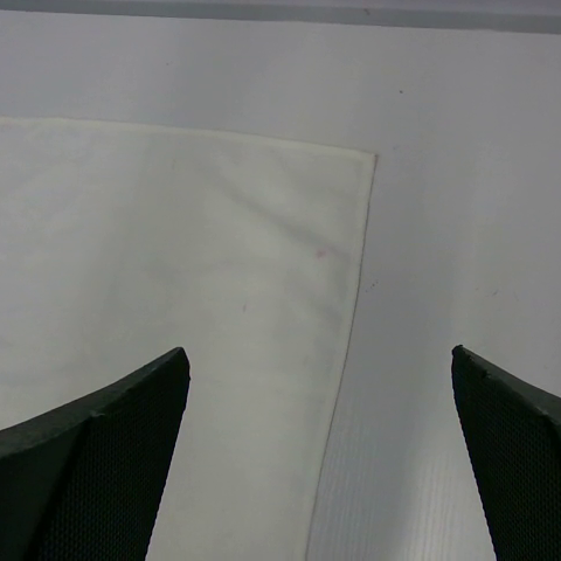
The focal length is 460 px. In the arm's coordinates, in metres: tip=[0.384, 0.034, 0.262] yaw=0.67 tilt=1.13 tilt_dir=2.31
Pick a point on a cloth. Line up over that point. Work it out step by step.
Cloth: pixel (112, 244)
Spot straight below the gripper: (361, 380)
Offset right in the image ≈ -0.246 m
Offset up in the image ≈ 0.135 m
Image right, in the arm's axes = (cos(yaw), sin(yaw)) = (cos(0.67), sin(0.67)) = (0.784, 0.621)
Image up, in the arm's axes = (-sin(yaw), cos(yaw)) = (-0.621, 0.784)
Move = offset right * image right + offset up * image up = -0.246 * (0.784, 0.621) + 0.135 * (-0.621, 0.784) = (-0.277, -0.047) m
Goal = tip + move = (0.384, 0.034) + (-0.277, -0.047) = (0.107, -0.013) m
Length of the move = sqrt((-0.277)^2 + (-0.047)^2) = 0.281 m
Lined up to begin with (within 0.02 m)? 0.281 >= 0.02, so no
